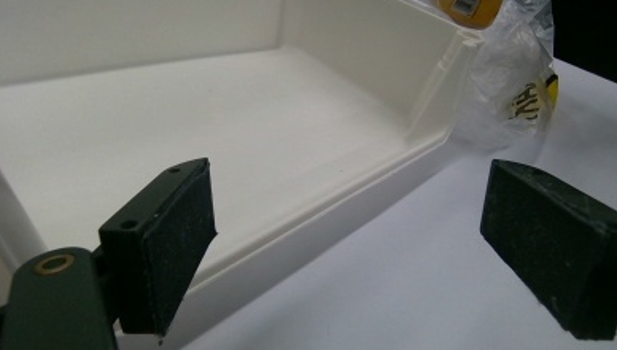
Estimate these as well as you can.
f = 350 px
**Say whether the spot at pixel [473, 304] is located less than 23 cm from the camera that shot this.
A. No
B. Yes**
B. Yes

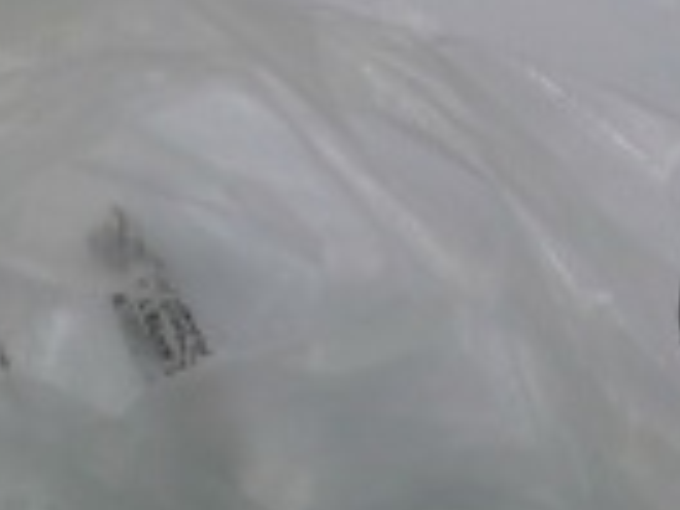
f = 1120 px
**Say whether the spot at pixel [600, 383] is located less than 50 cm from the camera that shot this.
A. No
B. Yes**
B. Yes

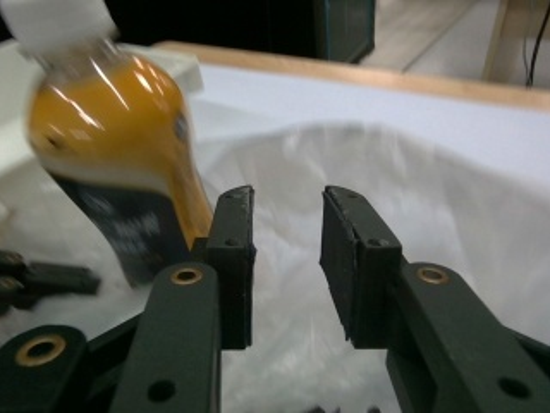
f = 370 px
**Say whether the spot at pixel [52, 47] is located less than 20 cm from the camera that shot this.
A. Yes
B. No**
A. Yes

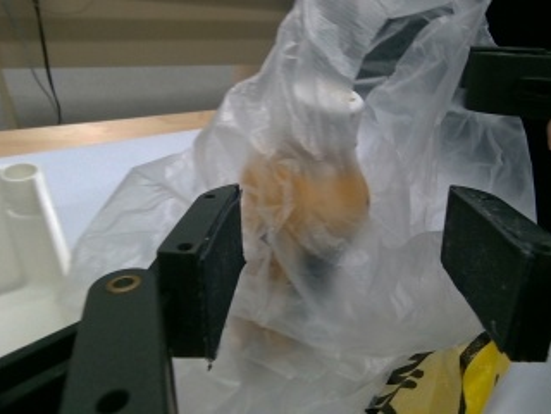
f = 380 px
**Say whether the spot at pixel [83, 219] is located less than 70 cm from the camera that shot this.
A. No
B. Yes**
B. Yes

